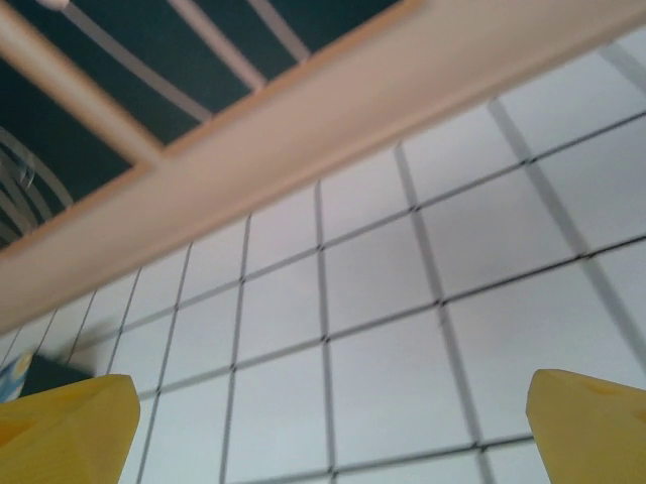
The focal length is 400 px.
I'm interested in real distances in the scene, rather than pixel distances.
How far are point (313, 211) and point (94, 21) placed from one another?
27.1 centimetres

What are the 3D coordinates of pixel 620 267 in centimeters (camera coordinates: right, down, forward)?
(18.7, 1.3, 24.8)

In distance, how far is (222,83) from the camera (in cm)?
40.9

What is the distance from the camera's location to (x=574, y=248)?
0.269 m

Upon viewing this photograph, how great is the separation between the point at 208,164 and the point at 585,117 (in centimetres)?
38.9

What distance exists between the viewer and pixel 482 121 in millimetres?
379

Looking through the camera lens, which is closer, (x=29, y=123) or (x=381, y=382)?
(x=381, y=382)

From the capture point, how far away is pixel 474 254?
0.306 metres

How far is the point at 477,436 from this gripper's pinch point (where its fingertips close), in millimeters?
189

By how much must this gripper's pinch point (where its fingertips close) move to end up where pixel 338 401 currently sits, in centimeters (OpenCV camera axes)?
(1.0, 8.2, 20.5)

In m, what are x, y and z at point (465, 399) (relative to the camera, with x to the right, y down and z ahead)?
(0.091, 0.098, 0.253)

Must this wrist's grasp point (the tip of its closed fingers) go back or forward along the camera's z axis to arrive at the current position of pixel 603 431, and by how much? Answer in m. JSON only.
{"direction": "back", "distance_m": 0.025}

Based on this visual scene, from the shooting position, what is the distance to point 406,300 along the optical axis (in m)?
0.316

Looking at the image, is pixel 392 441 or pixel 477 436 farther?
pixel 392 441

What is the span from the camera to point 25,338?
648 millimetres

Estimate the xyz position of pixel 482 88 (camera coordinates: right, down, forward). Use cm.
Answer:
(16.3, -16.1, 40.3)

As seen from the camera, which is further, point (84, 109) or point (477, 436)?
point (84, 109)

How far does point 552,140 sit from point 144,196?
0.464 metres

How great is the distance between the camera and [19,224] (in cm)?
55.0

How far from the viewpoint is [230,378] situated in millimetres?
366

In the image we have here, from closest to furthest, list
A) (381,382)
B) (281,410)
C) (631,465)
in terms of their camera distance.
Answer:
(631,465) < (381,382) < (281,410)

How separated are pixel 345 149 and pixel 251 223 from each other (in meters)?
0.143

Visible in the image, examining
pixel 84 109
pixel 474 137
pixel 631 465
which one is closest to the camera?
pixel 631 465

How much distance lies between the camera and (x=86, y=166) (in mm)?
482

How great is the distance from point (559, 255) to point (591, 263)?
20 millimetres

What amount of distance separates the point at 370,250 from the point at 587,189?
17.4cm

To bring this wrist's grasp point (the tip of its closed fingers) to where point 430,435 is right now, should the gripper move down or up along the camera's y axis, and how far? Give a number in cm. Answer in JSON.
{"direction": "down", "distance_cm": 8.6}
